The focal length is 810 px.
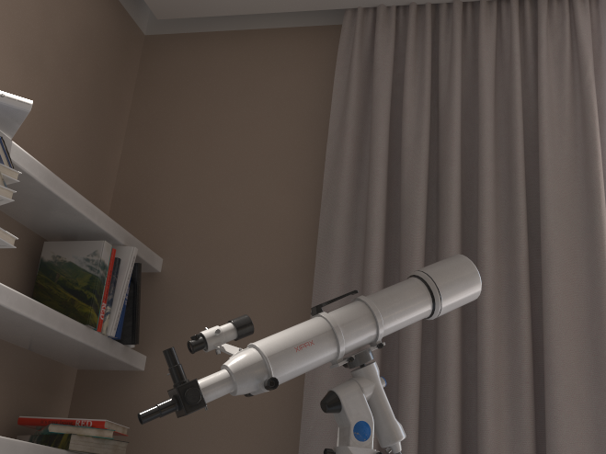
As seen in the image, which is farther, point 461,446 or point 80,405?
point 80,405

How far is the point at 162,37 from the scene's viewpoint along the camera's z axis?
10.3 feet

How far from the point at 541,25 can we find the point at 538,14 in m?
0.06

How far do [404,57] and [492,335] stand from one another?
1064 millimetres

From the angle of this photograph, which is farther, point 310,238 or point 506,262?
point 310,238

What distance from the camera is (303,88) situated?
289 centimetres

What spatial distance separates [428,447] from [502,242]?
632 mm

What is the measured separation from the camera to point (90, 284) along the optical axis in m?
2.36

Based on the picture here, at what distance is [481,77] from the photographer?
258 centimetres

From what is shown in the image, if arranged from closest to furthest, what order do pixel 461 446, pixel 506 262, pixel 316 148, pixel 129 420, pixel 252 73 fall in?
pixel 461 446
pixel 506 262
pixel 129 420
pixel 316 148
pixel 252 73

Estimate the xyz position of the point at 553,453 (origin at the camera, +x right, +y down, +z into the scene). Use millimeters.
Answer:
(639, 580, 2044)

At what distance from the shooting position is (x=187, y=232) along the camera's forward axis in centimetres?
280

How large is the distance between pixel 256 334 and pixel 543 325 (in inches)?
35.7

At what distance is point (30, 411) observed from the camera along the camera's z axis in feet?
8.14

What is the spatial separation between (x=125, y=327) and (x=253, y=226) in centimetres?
52

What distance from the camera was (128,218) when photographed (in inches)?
113

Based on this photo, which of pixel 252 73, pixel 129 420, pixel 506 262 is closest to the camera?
pixel 506 262

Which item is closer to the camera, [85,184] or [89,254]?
[89,254]

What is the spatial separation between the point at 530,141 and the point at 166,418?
143cm

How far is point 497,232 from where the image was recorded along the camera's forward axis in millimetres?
2387

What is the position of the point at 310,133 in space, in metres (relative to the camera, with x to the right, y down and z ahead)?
(0.03, -0.33, 2.82)

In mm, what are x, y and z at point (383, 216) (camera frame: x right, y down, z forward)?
(251, -33, 2493)

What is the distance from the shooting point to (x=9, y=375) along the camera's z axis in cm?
238
